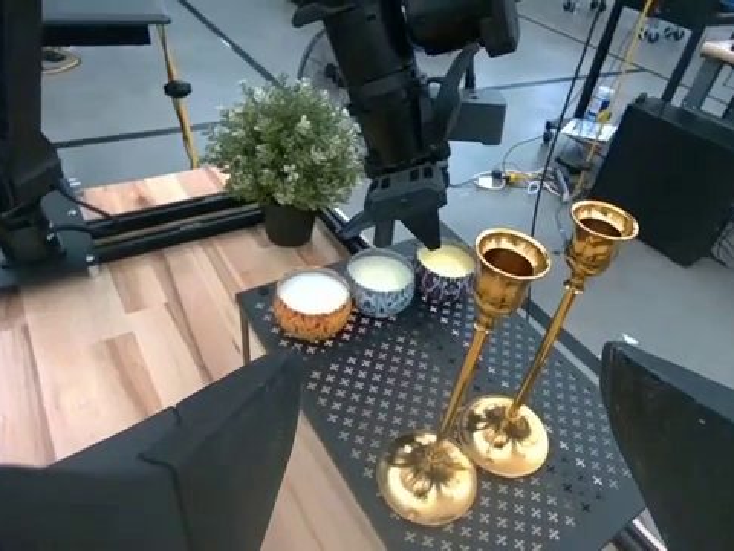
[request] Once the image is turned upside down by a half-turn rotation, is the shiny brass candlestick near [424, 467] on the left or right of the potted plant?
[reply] left
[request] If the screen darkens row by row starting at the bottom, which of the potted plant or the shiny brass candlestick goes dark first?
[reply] the shiny brass candlestick
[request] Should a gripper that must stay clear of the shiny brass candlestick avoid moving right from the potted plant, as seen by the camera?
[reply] yes
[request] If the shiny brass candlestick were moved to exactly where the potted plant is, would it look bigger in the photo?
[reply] no
